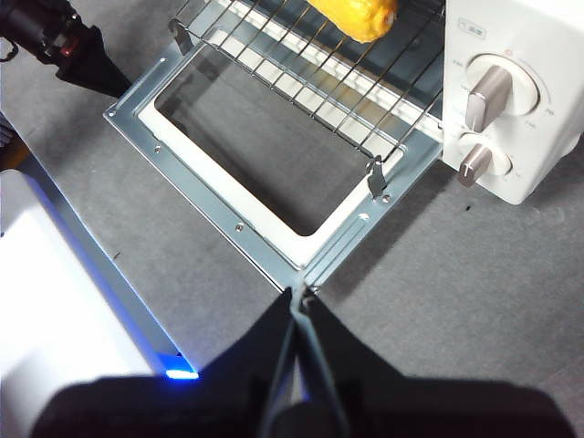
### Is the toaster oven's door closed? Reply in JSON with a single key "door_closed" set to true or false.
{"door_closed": false}

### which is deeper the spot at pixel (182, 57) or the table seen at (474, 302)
spot at pixel (182, 57)

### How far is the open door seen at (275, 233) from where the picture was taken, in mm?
333

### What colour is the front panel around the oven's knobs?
The panel around the knobs is white.

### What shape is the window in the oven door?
A rectangle with rounded corners

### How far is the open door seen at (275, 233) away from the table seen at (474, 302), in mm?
162

